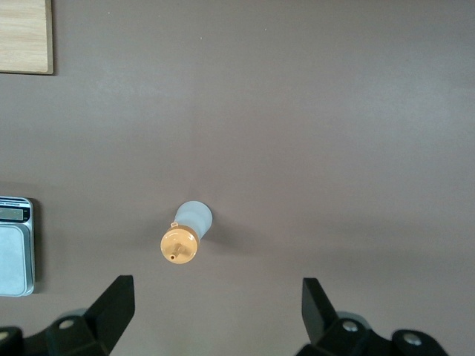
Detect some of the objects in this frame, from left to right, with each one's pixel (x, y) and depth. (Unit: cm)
digital kitchen scale: [17, 259], 55.4 cm
wooden board: [26, 41], 52.6 cm

